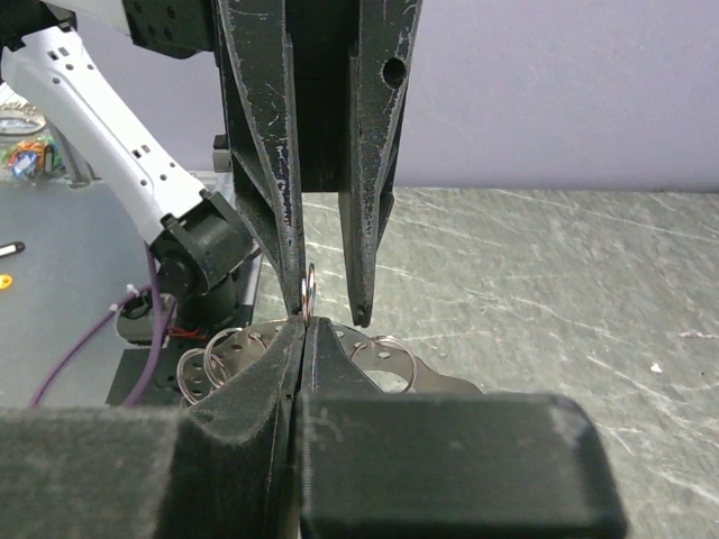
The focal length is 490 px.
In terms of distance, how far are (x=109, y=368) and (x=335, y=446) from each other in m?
0.526

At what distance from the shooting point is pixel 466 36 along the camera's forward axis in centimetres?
62.4

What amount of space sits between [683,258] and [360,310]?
658 millimetres

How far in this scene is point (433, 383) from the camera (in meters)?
0.498

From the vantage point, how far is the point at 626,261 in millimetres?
650

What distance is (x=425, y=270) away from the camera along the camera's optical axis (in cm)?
61.9

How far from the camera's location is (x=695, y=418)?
19.24 inches

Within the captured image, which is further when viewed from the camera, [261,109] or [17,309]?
[17,309]

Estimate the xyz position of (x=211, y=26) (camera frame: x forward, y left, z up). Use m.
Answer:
(0.248, 0.077, 0.127)

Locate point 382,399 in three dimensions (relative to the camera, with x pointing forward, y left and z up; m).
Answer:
(0.034, -0.002, -0.009)

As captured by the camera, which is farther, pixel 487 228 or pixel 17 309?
pixel 487 228

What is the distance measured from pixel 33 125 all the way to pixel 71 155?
0.189m

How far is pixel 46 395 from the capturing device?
458mm

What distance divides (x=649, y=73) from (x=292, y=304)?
2.357 ft

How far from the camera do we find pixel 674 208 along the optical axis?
0.739 m

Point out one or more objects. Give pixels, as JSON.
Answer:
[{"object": "keyring", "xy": [310, 288]}]

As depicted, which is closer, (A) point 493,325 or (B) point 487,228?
(A) point 493,325

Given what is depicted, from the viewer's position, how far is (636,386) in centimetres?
51.0
